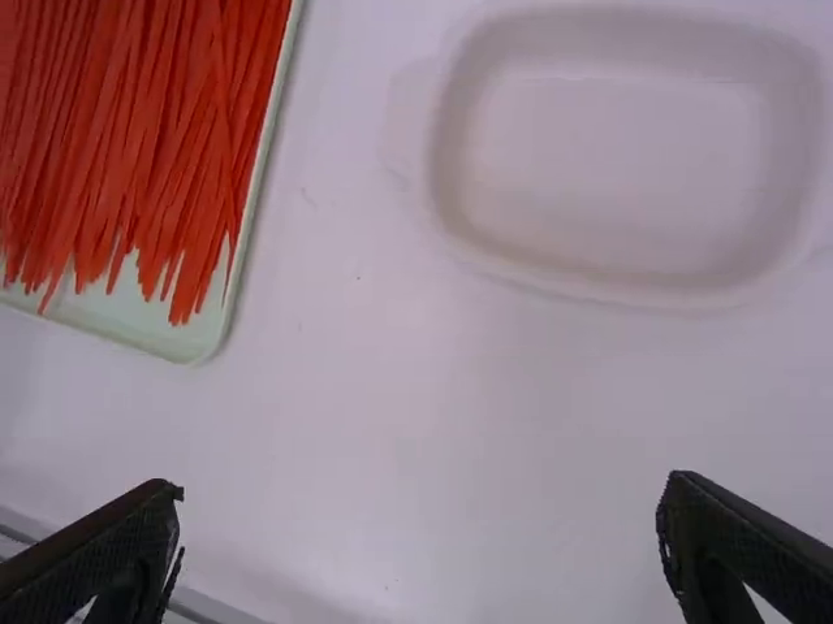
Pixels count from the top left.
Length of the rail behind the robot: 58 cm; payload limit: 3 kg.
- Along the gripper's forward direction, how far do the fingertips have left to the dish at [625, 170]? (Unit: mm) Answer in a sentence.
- In the pointing direction, the distance still to close between the jaws and the dish at [625, 170] is 222 mm.
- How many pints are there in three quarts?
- 6 pints
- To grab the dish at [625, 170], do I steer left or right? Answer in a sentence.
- Relative to the end effector, the dish at [625, 170] falls on the right.
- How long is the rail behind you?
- 58 cm
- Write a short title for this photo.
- Red strips beside an empty dish
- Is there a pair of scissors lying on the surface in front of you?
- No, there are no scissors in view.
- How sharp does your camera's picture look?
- It is rather soft and slightly blurry, with little fine detail.
